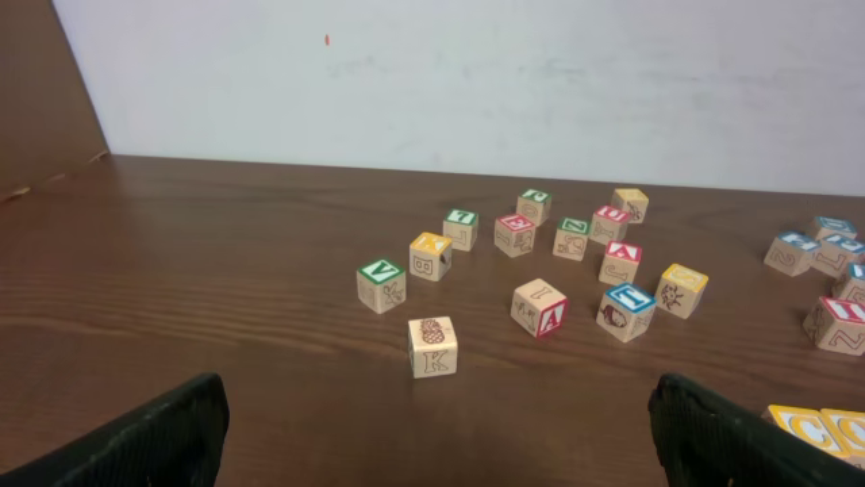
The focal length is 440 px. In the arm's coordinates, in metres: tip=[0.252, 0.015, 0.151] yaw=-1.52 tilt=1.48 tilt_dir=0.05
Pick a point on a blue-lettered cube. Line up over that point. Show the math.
Blue-lettered cube: pixel (626, 311)
Spot straight below the gripper: below the image
Gap right in the image: about 0.150 m
Gap up in the image: about 0.194 m
Image right, in the arm's axes = (cos(yaw), sin(yaw)) = (cos(-1.52), sin(-1.52)) = (0.051, -0.999)
Image up, in the arm's axes = (-sin(yaw), cos(yaw)) = (0.999, 0.051)
Move = gap right * image right + gap up * image up = 0.150 * (0.051, -0.999) + 0.194 * (0.999, 0.051) = (0.201, -0.140) m
New position = tip + move = (0.252, 0.015) + (0.201, -0.140) = (0.453, -0.125) m
Length of the move = sqrt(0.201^2 + (-0.140)^2) = 0.245 m
Lined up before moving (within 0.02 m)? 0.245 >= 0.02, so no
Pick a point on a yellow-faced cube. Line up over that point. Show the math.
Yellow-faced cube: pixel (430, 245)
Spot straight below the gripper: below the image
Gap right in the image: about 0.001 m
Gap up in the image: about 0.275 m
Image right, in the arm's axes = (cos(yaw), sin(yaw)) = (cos(-1.52), sin(-1.52)) = (0.051, -0.999)
Image up, in the arm's axes = (-sin(yaw), cos(yaw)) = (0.999, 0.051)
Move = gap right * image right + gap up * image up = 0.001 * (0.051, -0.999) + 0.275 * (0.999, 0.051) = (0.275, 0.013) m
New position = tip + move = (0.252, 0.015) + (0.275, 0.013) = (0.527, 0.028) m
Length of the move = sqrt(0.275^2 + 0.013^2) = 0.275 m
Lined up before moving (within 0.02 m)? 0.275 >= 0.02, so no
